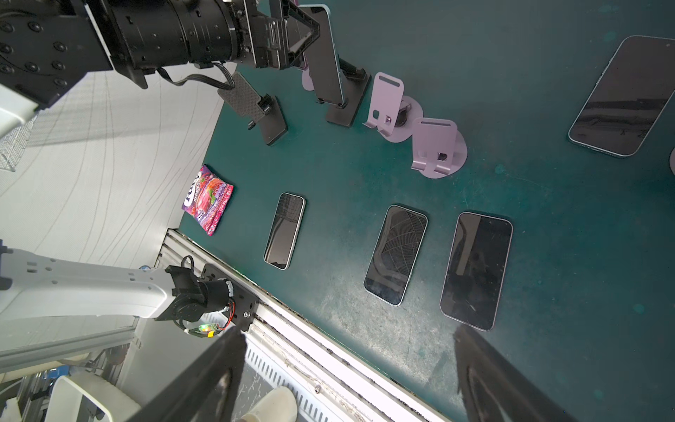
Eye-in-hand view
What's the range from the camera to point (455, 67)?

approx. 419 mm

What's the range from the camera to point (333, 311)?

approx. 431 mm

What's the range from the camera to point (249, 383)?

approx. 477 mm

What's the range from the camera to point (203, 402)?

approx. 71 mm

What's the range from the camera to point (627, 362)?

approx. 264 mm

